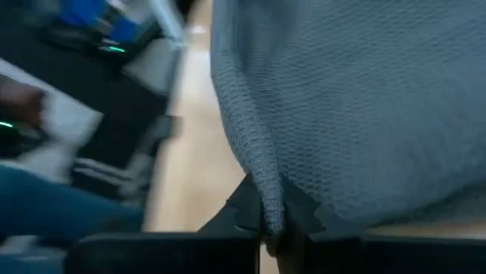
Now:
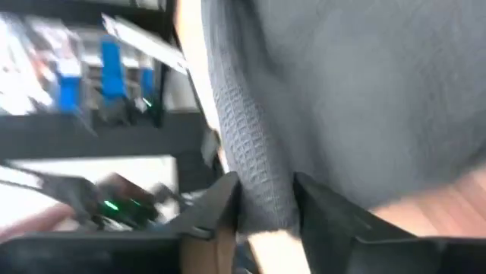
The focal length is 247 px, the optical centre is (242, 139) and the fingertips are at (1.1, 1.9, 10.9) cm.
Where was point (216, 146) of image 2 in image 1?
[167, 134]
